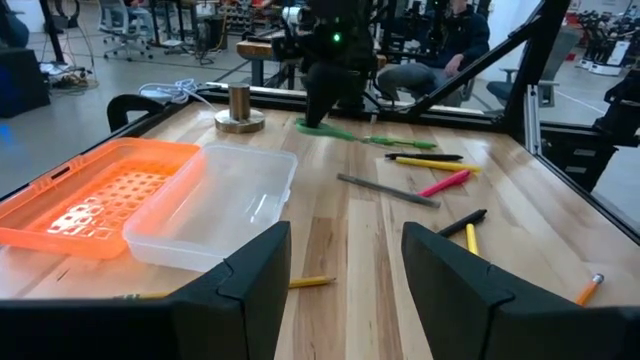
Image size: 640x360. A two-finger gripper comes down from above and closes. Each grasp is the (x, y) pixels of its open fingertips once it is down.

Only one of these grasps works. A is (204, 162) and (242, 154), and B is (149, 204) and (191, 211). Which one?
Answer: B

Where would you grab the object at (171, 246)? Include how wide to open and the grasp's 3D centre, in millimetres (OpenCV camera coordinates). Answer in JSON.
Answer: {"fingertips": [[255, 211], [301, 216]], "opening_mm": 55, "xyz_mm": [-53, 36, 388]}

